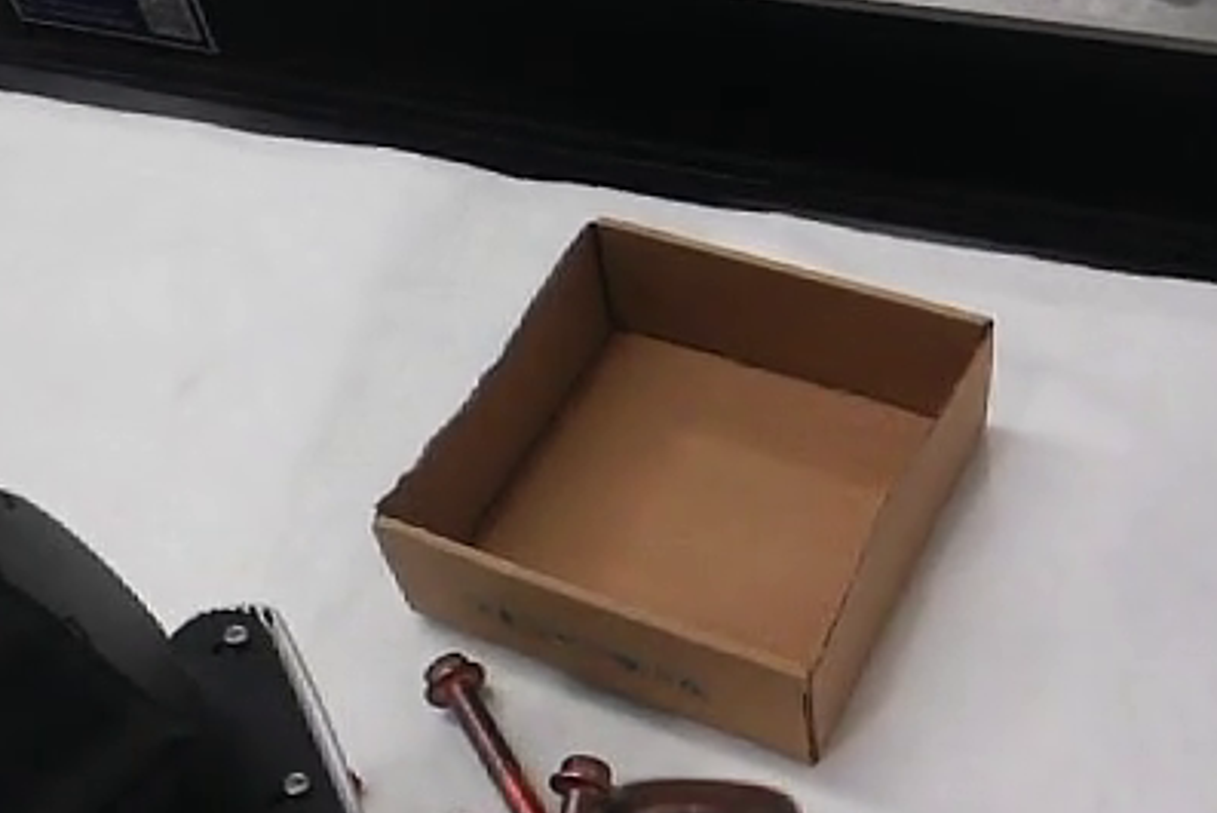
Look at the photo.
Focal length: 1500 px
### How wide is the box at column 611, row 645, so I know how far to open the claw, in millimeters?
156 millimeters

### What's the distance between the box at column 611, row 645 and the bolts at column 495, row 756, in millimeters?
49 millimeters

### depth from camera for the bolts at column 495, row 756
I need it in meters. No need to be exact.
0.45 meters

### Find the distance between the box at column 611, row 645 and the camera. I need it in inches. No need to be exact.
18 inches

